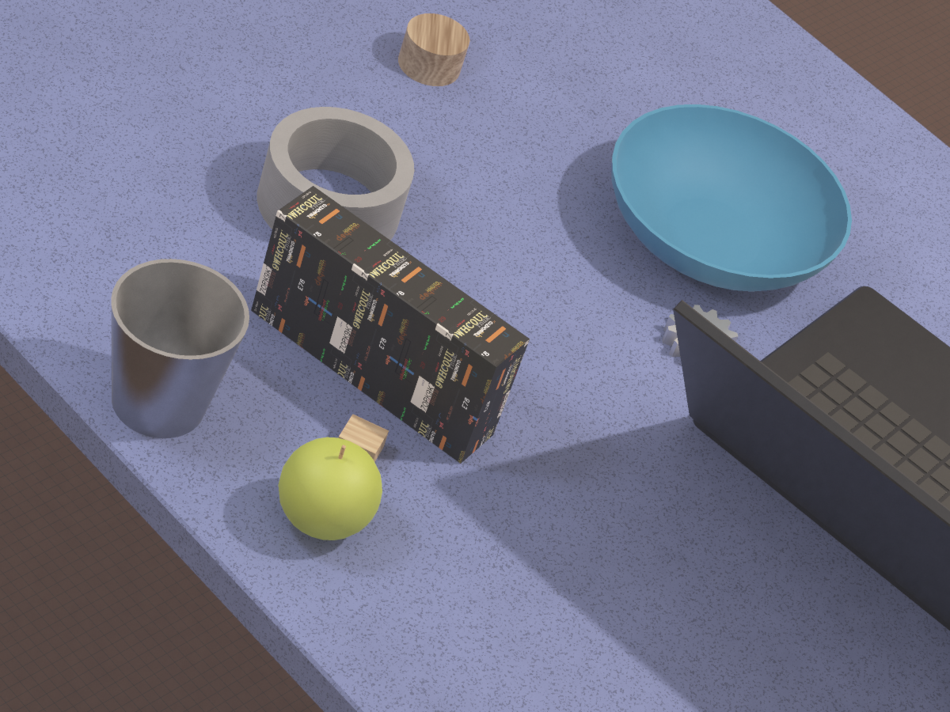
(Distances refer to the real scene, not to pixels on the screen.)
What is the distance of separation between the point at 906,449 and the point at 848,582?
127 millimetres

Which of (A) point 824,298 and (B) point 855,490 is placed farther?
(A) point 824,298

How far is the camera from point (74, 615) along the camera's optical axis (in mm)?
2260

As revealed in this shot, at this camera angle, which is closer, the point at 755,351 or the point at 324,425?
the point at 324,425

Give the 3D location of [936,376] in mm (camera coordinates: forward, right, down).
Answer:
(1761, 324, 14)

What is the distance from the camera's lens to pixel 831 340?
5.774 ft

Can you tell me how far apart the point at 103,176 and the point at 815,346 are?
0.506m

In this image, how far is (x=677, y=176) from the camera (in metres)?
1.848

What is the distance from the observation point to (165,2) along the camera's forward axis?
1.854 meters

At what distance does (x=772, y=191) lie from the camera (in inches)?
73.01

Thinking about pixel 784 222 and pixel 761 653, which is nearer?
pixel 761 653

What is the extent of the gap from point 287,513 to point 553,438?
0.699ft

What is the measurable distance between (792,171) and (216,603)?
29.61 inches

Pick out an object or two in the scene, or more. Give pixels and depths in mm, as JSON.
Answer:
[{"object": "box", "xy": [388, 323], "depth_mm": 1582}]

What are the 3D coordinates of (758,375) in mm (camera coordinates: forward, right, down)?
(1478, 167, 11)

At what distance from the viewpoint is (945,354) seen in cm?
178.0

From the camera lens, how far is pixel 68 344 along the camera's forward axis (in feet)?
5.231

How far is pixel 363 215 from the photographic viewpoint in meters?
1.687
